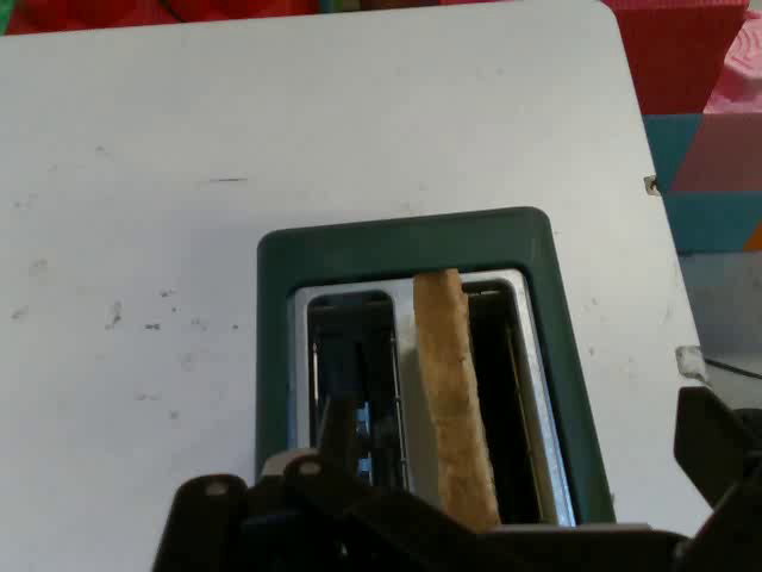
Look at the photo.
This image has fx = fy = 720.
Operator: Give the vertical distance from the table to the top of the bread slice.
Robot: 217 millimeters.
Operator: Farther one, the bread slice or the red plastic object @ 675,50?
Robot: The red plastic object.
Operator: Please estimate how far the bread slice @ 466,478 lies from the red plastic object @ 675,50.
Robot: 741 millimeters.
